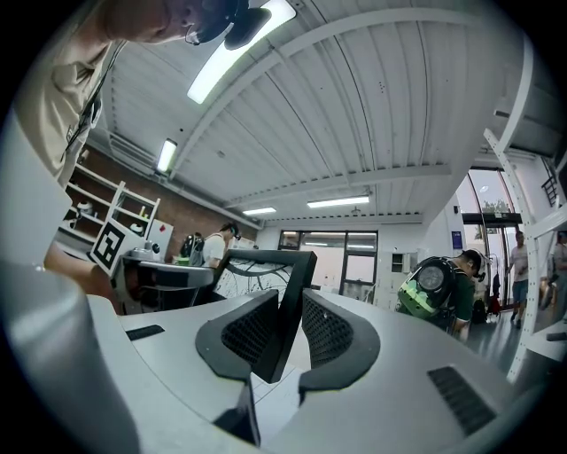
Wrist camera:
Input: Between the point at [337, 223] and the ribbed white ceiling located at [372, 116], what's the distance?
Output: ~3.35m
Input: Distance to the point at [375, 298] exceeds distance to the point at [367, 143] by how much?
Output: ~1.05m
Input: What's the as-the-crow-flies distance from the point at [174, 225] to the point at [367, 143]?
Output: ~5.05m
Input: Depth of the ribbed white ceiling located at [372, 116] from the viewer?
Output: ~1.13m
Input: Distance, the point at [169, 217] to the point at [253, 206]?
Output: ~2.70m
